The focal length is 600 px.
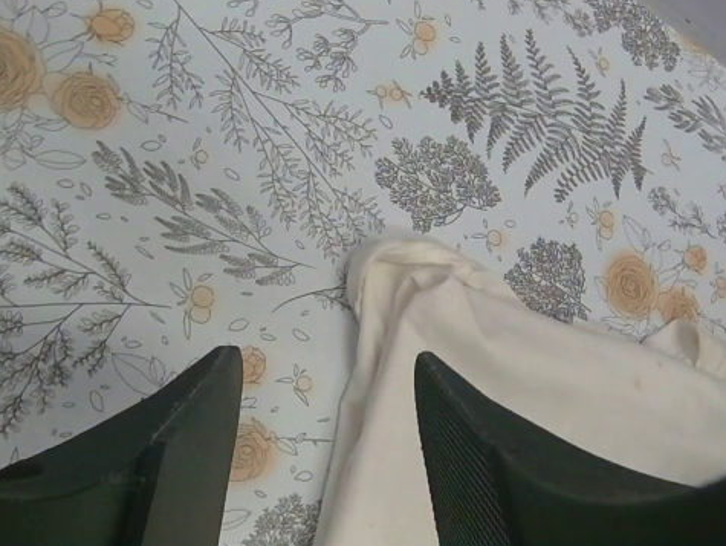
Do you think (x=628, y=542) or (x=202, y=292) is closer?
(x=628, y=542)

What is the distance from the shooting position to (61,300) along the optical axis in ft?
0.83

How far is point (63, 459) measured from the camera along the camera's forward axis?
77 mm

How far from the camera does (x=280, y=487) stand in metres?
0.28

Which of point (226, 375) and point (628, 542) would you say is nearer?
point (628, 542)

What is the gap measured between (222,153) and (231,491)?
16.0 centimetres

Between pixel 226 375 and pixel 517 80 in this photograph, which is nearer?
pixel 226 375

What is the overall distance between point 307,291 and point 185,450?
203 mm

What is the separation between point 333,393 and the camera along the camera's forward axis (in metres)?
0.29

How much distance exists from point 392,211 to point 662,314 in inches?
7.41

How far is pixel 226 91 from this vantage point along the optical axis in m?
0.29

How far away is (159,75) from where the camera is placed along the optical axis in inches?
11.16

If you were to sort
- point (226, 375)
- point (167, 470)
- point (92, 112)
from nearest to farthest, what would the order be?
1. point (167, 470)
2. point (226, 375)
3. point (92, 112)

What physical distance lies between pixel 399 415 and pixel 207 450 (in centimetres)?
20.5

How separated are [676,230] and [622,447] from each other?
142 mm

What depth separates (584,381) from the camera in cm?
35.5

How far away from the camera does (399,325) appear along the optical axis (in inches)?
12.24

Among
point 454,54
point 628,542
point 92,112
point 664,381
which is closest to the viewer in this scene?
point 628,542

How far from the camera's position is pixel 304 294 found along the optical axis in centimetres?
29.5

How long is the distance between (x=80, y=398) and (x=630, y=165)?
34.0 centimetres

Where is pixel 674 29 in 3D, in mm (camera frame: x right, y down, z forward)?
(210, -164, 418)

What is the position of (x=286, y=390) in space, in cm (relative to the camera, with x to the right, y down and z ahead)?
(-3.7, 5.7, 28.5)

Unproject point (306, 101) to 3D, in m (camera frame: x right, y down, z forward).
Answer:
(-0.029, -0.088, 0.309)
